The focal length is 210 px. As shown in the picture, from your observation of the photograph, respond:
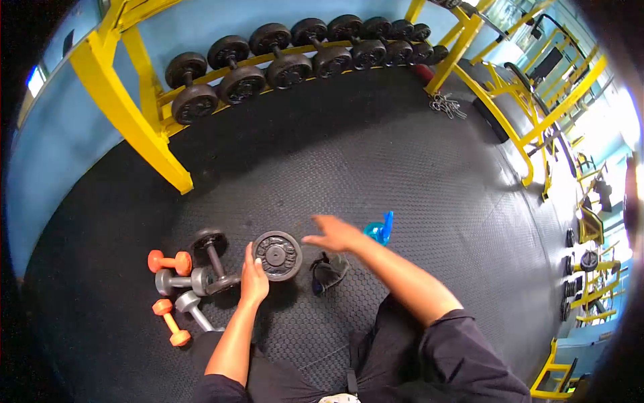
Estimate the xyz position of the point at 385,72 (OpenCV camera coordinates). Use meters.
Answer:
(0.321, -0.682, 0.884)

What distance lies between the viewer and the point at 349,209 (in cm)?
78.9

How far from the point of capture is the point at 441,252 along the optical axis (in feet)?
2.539

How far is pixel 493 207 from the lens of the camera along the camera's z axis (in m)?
0.918

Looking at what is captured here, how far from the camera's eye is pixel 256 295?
417mm

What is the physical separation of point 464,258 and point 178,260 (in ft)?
3.822

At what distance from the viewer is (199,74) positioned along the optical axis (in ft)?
1.716

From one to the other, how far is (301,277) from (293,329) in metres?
0.196

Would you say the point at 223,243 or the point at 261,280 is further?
the point at 223,243

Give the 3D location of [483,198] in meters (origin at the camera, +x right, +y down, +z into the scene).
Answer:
(0.925, -0.032, 0.933)

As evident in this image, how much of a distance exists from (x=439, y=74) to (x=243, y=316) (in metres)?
1.516

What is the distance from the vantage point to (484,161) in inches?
40.25

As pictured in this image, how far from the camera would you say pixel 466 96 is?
3.784 feet

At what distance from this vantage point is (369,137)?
90.7 centimetres

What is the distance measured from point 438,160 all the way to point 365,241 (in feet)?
2.540

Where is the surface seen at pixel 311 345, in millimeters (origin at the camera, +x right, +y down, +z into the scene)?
(-42, 494, 599)

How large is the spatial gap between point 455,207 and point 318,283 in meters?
0.743

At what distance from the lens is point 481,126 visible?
3.763 ft

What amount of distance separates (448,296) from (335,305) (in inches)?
17.65
